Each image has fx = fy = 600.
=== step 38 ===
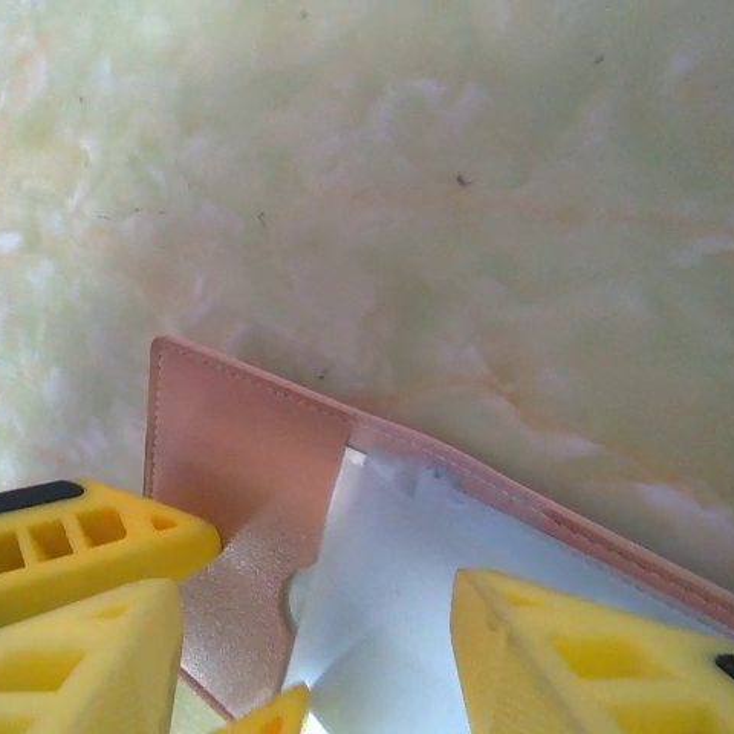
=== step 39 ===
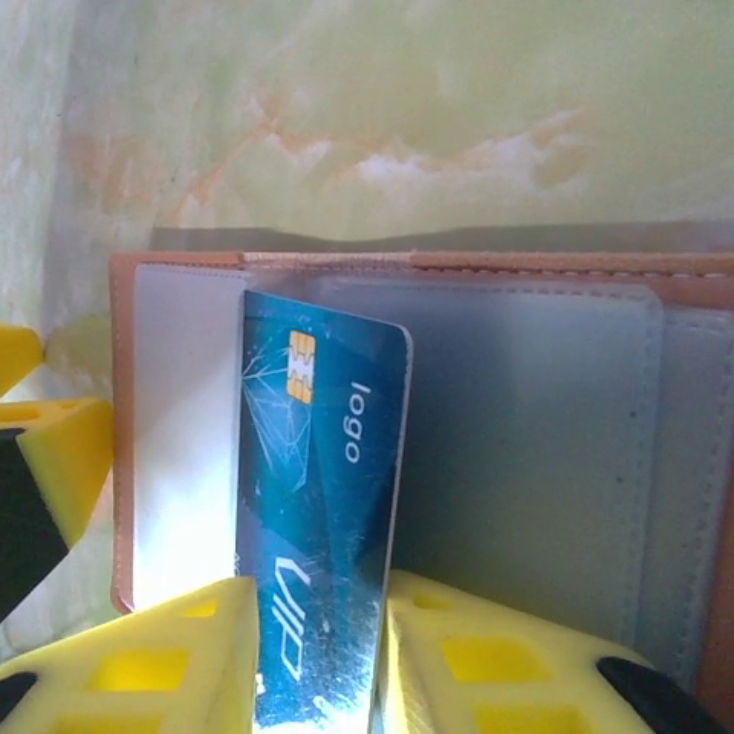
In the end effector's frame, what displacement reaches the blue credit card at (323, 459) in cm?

0 cm right, 2 cm up and 1 cm forward

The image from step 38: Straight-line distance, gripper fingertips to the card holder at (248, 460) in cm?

7 cm

